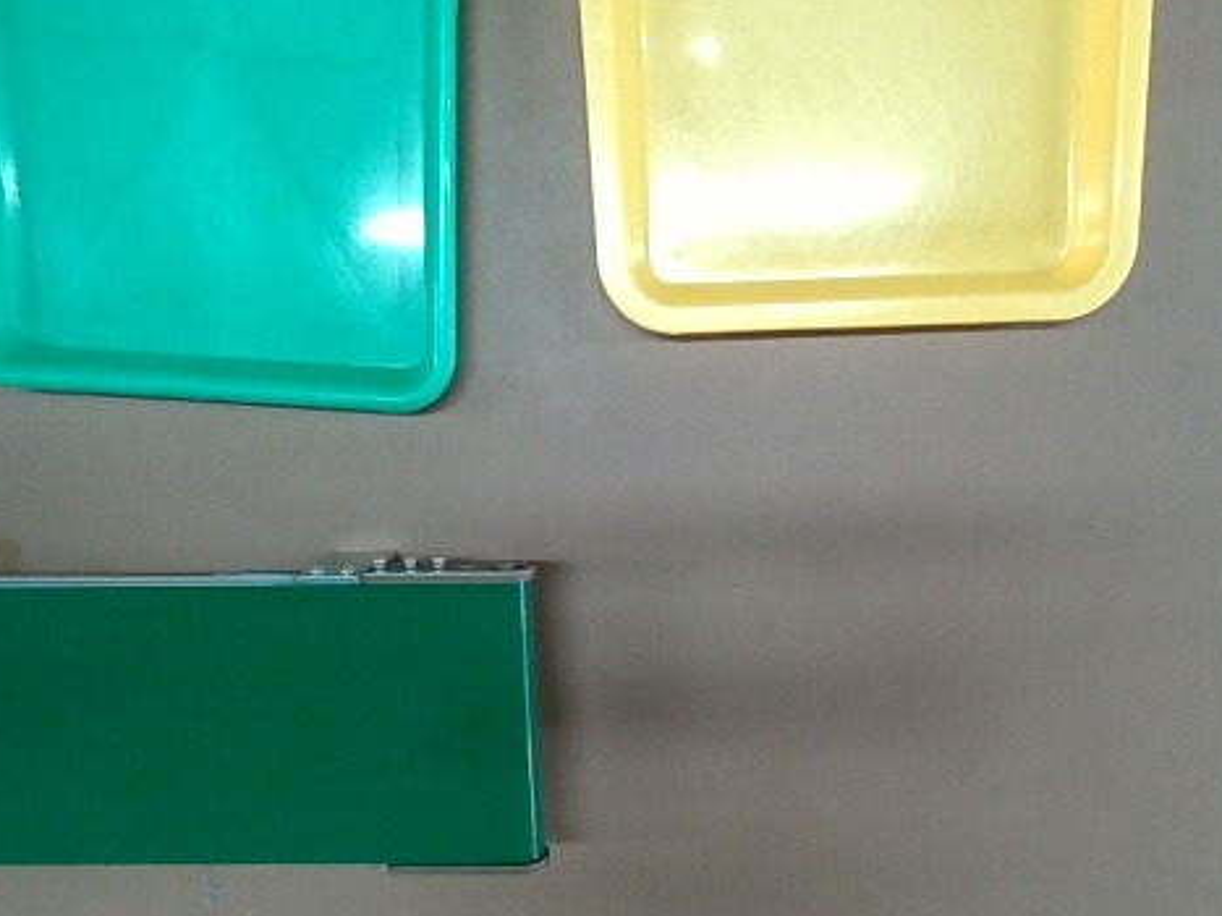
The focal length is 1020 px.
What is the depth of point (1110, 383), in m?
0.53
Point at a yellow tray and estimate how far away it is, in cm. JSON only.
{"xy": [830, 150], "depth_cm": 50.5}
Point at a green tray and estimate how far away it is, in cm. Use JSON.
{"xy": [197, 168], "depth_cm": 50.5}
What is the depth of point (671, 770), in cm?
58.6
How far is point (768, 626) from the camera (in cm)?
56.5
